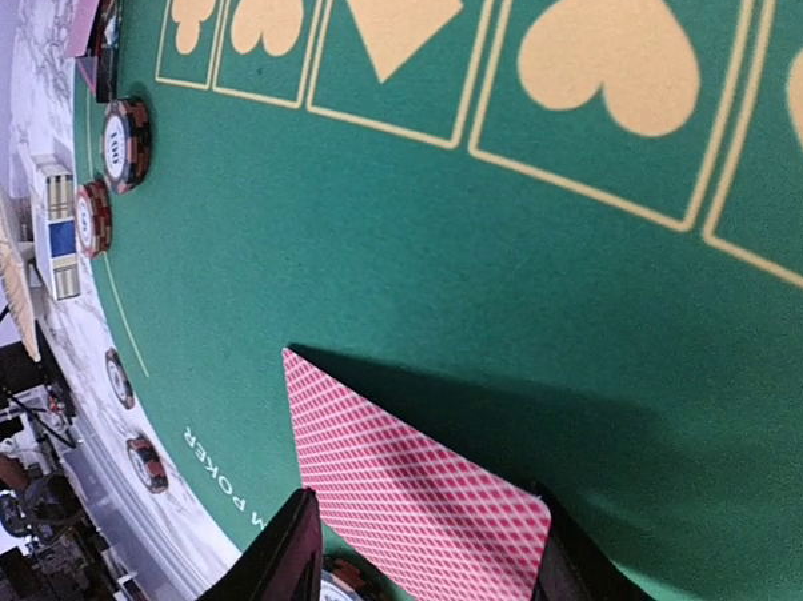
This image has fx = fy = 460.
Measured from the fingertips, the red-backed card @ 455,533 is 1.1 centimeters away.
